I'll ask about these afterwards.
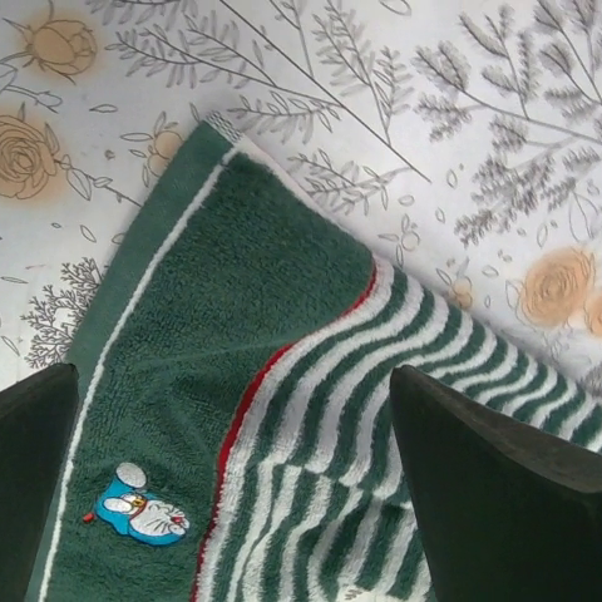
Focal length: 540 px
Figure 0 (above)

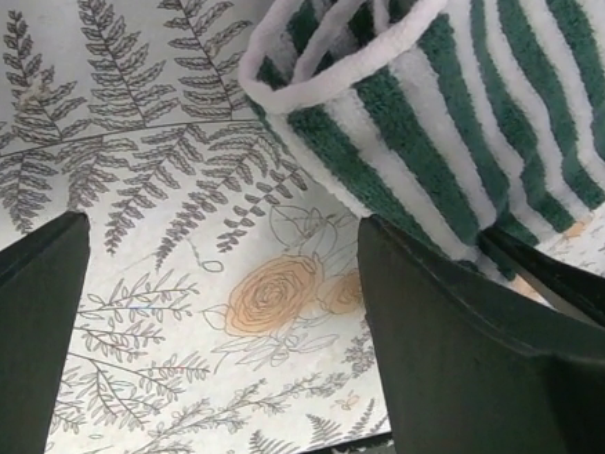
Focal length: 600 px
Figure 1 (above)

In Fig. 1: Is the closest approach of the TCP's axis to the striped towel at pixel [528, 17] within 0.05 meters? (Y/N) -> N
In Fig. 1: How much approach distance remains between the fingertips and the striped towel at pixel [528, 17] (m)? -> About 0.058 meters.
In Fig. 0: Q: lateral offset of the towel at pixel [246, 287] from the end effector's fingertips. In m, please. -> Probably 0.004 meters right.
